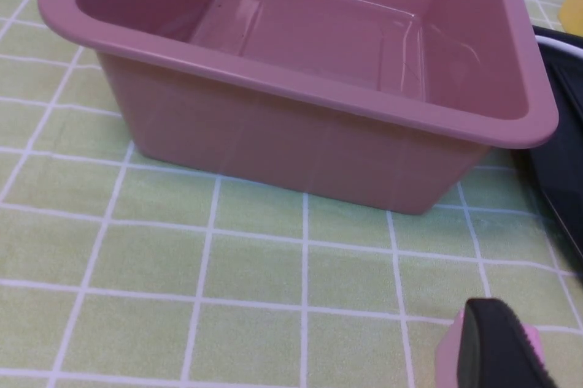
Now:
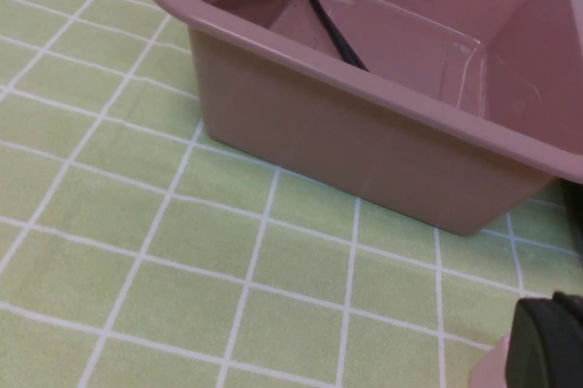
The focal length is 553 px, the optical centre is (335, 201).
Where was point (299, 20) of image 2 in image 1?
[226, 20]
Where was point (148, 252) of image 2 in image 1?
[90, 284]
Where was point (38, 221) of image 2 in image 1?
out of view
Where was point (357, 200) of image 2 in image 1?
[304, 196]
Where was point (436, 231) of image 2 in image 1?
[388, 214]
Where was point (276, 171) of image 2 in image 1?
[217, 179]
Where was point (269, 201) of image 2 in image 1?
[212, 211]
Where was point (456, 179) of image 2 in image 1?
[395, 161]
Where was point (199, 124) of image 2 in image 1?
[130, 144]
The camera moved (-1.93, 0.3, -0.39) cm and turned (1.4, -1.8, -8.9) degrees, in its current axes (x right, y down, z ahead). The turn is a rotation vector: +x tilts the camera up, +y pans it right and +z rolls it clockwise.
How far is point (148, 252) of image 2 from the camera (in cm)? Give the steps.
Match in image 1: (90, 284)
Lens distortion: small
Corrected for the turn = (90, 284) rotated by (-1.4, 1.8, 8.9) degrees = (99, 259)
Parallax in x = 99 − 148 = -49 px
Pixels from centre = 99 − 335 = -236 px
Depth = (focal length × move right − pixels from centre × move ahead) ÷ parallax = (553 × (-1.93) − (-236) × (-0.39)) ÷ (-49) = (-1067.29 − 92.04) ÷ (-49) = -1159.33 ÷ (-49) = 23.7 cm
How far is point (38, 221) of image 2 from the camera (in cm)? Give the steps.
Match in image 1: out of view, so can't triangulate
Depth ≈ 23.7 cm
